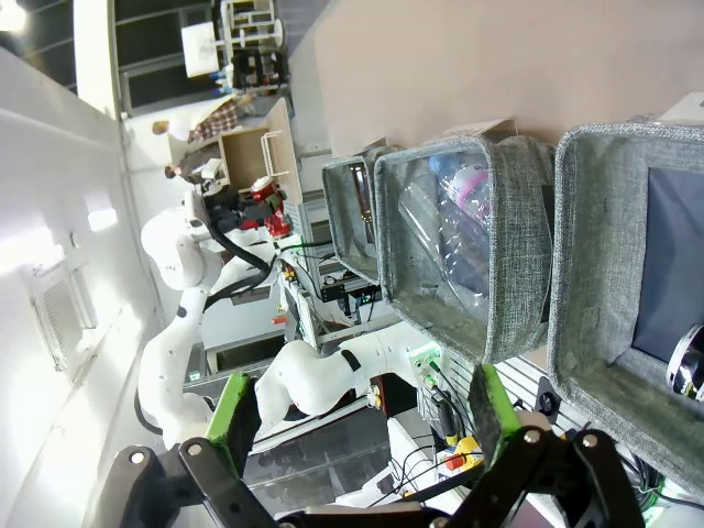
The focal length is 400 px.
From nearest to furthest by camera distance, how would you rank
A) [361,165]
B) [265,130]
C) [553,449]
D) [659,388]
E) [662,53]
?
[553,449]
[662,53]
[659,388]
[361,165]
[265,130]

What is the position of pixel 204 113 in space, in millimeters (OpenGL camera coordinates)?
(-1908, 2019, -4603)

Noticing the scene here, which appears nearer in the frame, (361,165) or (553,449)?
(553,449)

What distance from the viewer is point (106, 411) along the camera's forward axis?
2.607m

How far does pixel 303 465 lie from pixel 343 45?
372.8 centimetres

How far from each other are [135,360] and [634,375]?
426.3 centimetres

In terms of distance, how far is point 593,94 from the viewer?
280 millimetres

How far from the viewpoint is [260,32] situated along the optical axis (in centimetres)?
429.6

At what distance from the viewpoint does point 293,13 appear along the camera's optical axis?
368.4cm

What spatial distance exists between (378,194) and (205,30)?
4.745m

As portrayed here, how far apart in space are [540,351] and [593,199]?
227 millimetres

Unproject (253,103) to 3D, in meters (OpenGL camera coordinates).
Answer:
(-1.176, 1.983, -4.347)

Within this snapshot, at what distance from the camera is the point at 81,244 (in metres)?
3.051

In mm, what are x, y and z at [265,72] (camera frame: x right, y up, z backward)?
(-1076, 2461, -4429)

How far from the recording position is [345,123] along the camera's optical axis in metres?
0.872

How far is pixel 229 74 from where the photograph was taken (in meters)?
4.316

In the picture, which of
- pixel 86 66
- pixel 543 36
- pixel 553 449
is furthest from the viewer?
pixel 86 66

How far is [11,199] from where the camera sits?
6.441 feet

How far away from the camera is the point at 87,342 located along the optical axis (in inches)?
105.92

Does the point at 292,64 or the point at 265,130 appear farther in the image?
the point at 292,64

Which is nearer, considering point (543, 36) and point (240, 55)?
point (543, 36)

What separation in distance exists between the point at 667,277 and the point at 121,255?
4792mm

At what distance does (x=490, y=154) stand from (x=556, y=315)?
0.469 feet
